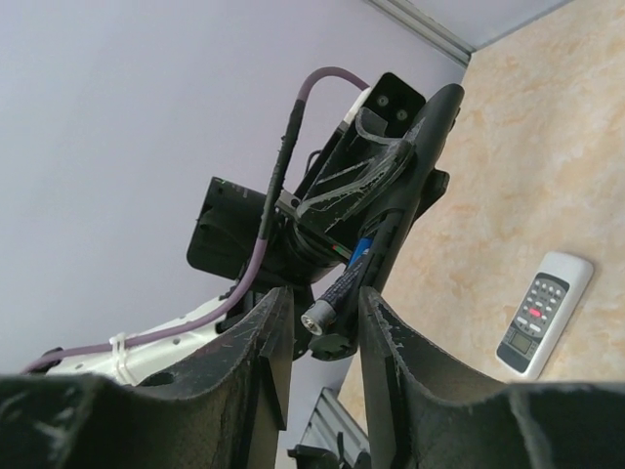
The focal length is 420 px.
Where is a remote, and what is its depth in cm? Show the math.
Location: (566, 271)
Opposite edges: (513, 370), (573, 256)
Size in pixels = sqrt((573 - 513)**2 + (370 - 256)**2) = 129 px
Real size ~ 13.0 cm
Distance from the camera = focal length * real size / size in pixels = 420 * 13.0 / 129 = 42.3 cm
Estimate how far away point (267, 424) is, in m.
0.091
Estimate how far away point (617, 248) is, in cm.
39.9
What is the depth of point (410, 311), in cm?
66.3
